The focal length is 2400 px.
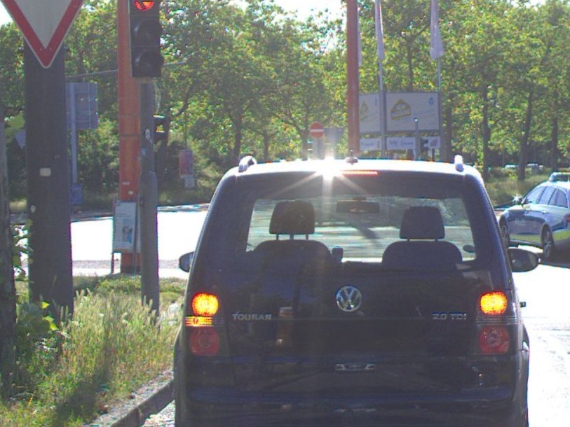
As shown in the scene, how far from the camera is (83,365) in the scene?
1670 cm

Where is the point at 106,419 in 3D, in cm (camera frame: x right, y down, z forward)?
(-103, 119, 1406)

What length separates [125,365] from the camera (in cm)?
1655

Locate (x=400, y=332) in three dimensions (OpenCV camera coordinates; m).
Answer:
(0.53, 0.55, 11.10)

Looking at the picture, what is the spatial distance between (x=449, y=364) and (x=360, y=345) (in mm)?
455

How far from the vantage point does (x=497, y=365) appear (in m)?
11.2

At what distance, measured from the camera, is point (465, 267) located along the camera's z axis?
11.1 m

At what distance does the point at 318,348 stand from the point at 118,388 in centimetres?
458

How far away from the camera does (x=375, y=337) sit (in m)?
11.2

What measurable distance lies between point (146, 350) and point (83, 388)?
170 centimetres

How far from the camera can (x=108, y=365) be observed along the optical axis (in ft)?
53.7

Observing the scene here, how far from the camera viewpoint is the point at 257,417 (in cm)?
1112

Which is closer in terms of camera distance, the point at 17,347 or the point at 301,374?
the point at 301,374

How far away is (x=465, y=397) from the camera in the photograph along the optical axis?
11048 mm

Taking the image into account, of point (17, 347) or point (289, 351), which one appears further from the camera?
point (17, 347)

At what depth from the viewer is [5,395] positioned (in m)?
12.7

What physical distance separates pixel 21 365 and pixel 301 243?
463 centimetres

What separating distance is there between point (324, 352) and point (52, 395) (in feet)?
14.3

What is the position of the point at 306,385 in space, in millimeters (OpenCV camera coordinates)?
(101, 786, 11073)

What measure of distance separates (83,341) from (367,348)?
20.6 ft
